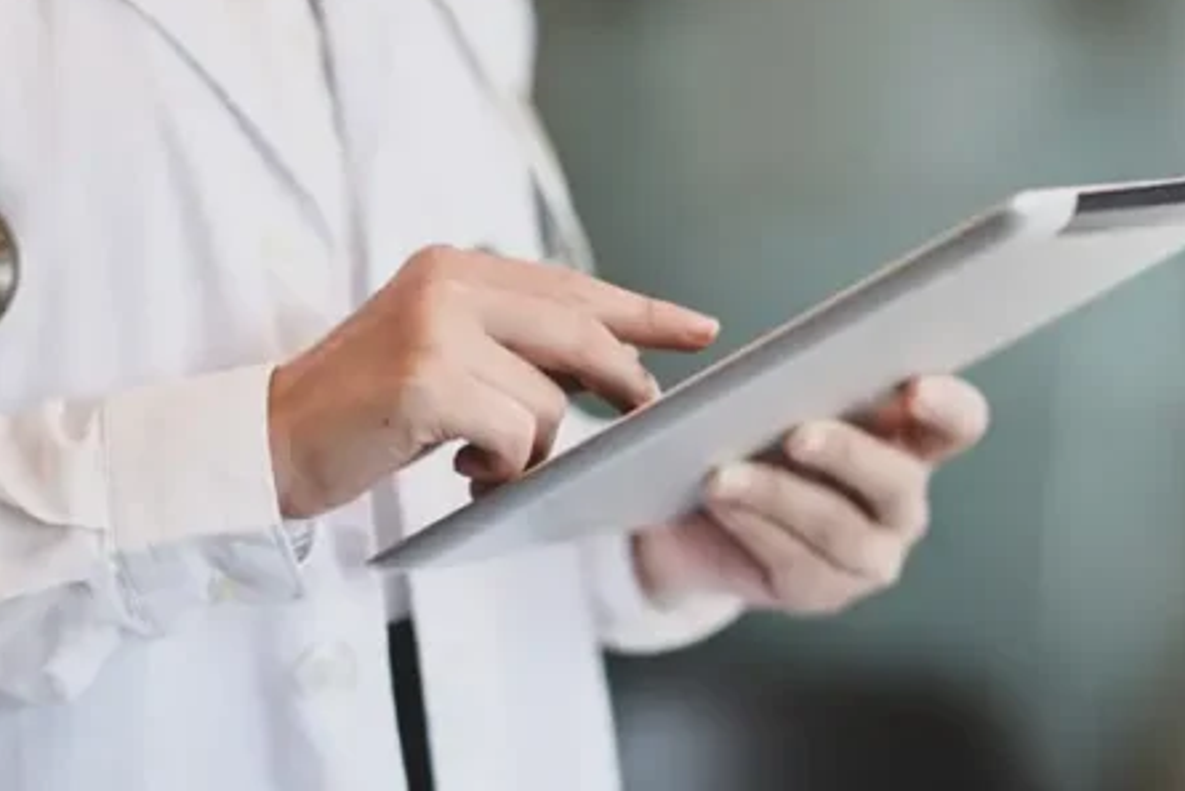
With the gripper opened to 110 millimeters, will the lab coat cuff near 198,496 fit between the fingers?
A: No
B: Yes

B

